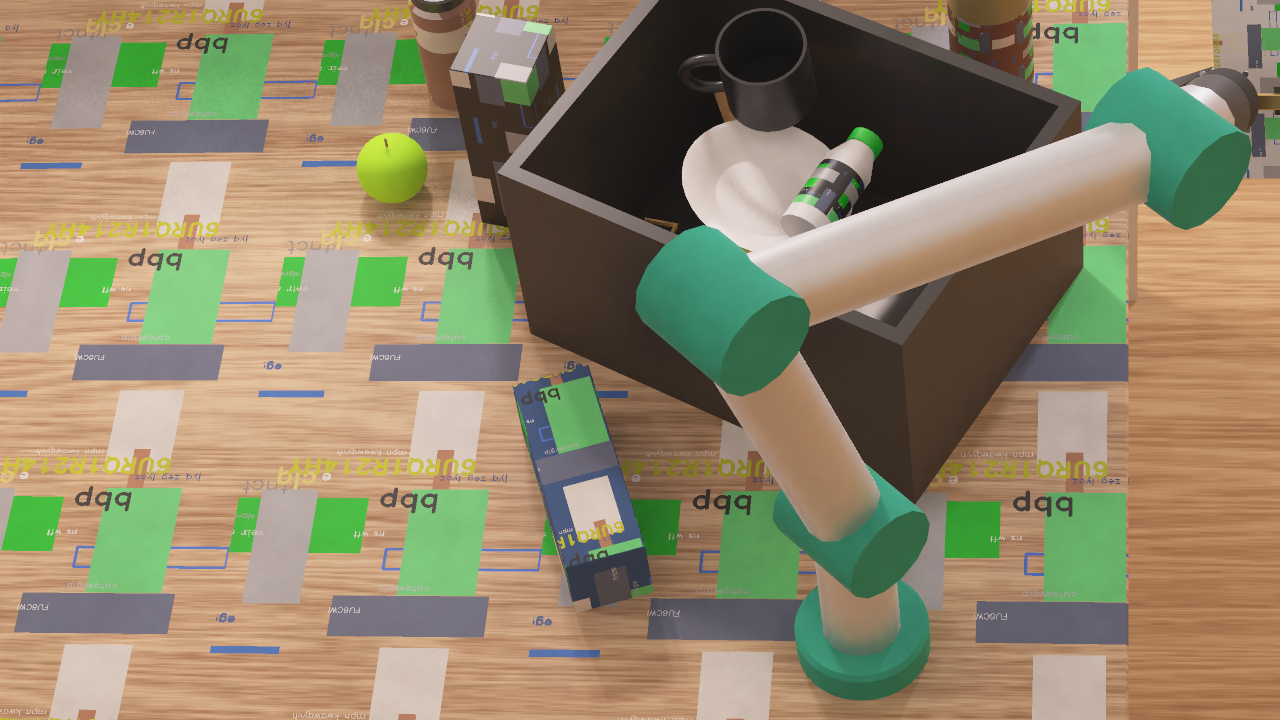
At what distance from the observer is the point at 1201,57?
4.318 metres

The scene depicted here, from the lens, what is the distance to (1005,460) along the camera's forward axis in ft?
10.112

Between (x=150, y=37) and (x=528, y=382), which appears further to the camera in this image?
(x=150, y=37)

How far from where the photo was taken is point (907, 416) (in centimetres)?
296.5

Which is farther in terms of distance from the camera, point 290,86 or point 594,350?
point 290,86

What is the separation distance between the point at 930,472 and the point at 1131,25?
854 millimetres

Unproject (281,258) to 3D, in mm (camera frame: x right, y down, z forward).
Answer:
(-332, -94, 3314)

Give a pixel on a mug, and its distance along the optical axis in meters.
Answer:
(760, 70), 3.170 meters

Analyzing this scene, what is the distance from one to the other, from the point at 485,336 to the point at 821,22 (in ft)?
1.365

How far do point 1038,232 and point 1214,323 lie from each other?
1.520 m

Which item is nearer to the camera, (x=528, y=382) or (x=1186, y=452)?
(x=528, y=382)

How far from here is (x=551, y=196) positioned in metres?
3.033

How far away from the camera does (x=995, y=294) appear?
9.959ft

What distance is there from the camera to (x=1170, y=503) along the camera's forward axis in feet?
12.848

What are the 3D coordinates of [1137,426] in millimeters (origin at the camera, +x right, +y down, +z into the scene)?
(554, 74, 3986)

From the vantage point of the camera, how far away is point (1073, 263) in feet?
10.428

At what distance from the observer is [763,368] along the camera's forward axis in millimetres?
2527

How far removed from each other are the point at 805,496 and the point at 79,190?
973mm
